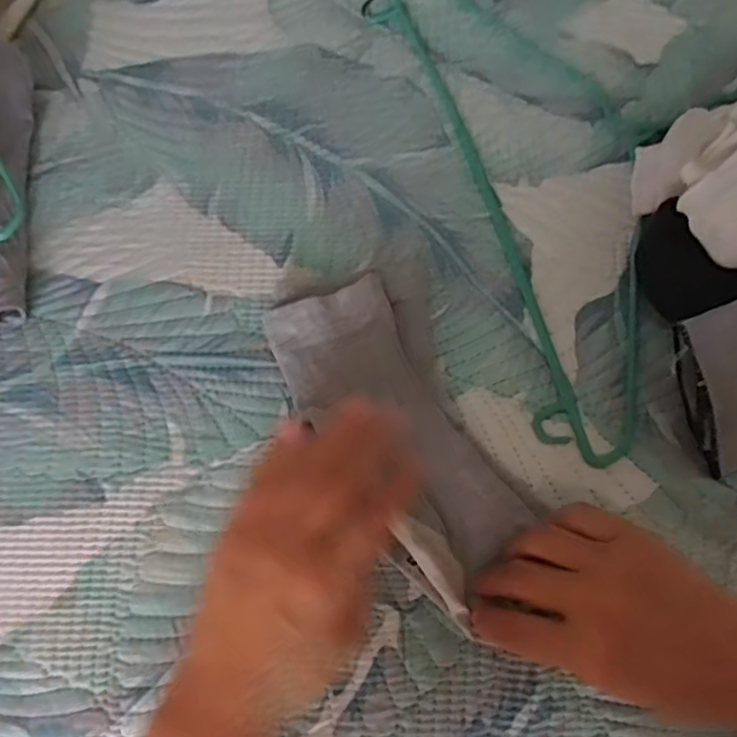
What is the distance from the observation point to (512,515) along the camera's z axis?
0.35 metres

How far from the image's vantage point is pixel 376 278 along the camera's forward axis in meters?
0.41

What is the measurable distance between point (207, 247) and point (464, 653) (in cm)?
29.4

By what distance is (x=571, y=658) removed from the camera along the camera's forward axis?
28.4 cm

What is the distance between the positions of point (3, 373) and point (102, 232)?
4.37 inches

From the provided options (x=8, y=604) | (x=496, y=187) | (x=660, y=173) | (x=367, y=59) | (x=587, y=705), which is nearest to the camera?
(x=587, y=705)

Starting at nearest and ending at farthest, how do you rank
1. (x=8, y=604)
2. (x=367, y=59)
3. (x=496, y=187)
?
(x=8, y=604), (x=496, y=187), (x=367, y=59)

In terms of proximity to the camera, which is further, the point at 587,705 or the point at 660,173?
the point at 660,173

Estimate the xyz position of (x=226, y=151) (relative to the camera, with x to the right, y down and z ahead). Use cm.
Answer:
(-9.4, -14.1, 48.3)

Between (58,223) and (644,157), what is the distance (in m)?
0.37

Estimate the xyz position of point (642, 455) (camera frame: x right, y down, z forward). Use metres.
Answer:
(0.154, 0.050, 0.371)

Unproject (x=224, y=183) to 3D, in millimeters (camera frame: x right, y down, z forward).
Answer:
(-94, -118, 473)

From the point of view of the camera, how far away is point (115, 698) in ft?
1.13

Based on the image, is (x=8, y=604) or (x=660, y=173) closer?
(x=8, y=604)

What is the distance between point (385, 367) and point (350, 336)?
0.03 meters

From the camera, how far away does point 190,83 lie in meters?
0.52

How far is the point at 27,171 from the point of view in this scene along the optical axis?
48.6 cm

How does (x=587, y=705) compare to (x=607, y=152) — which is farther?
(x=607, y=152)

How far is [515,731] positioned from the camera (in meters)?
0.32

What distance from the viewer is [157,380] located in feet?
1.36

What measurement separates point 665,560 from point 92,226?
0.40 metres

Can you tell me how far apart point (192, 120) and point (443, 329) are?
0.770 ft

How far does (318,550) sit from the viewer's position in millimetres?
288
